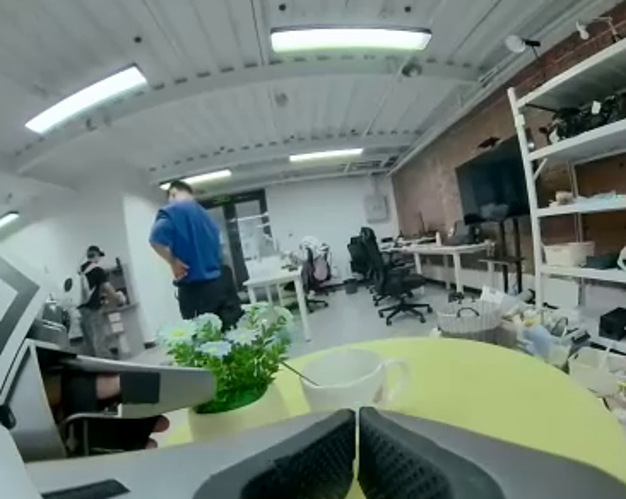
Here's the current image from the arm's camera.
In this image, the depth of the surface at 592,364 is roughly 95 centimeters.
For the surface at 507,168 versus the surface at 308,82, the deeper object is the surface at 308,82.
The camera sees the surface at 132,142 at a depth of 363 centimeters.
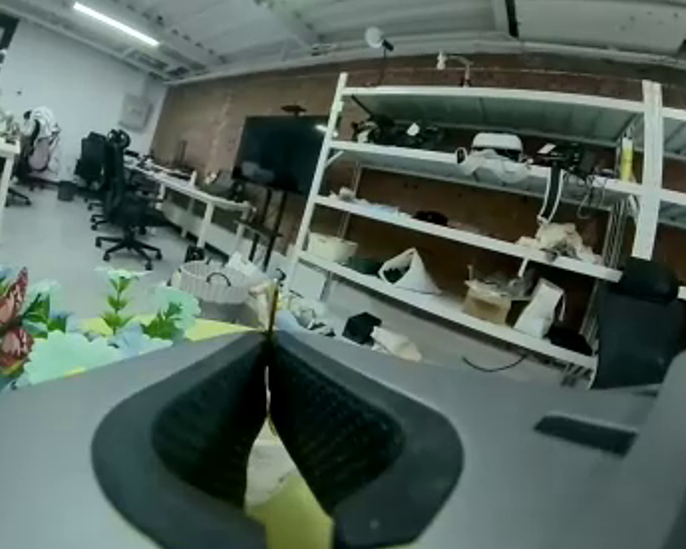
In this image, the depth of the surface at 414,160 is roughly 200 centimeters.
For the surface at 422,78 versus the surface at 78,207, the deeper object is the surface at 78,207.
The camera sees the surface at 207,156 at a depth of 417 centimeters.
